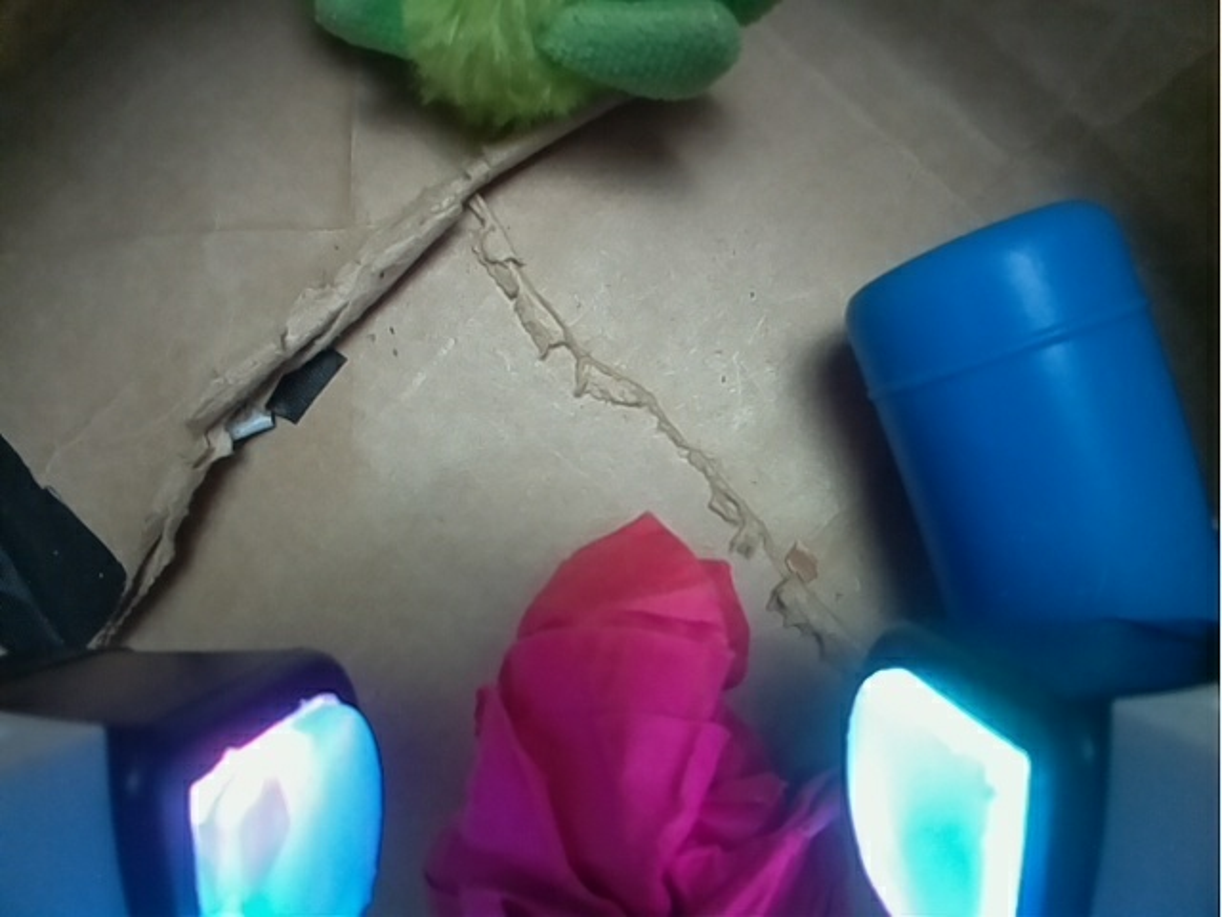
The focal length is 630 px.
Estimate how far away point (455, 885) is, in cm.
5.8
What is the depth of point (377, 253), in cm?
9.6
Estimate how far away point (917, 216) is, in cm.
9.9
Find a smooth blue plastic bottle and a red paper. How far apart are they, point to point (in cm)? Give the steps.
Smooth blue plastic bottle: at (1007, 348), depth ≈ 6.8 cm
Red paper: at (625, 797), depth ≈ 5.5 cm
Difference across the image ≈ 6.1 cm
Depth difference = 6.8 - 5.5 = 1.3 cm
Distance = √(difference across the image² + depth difference²) = √(6.1² + 1.3²) = 6.2 cm
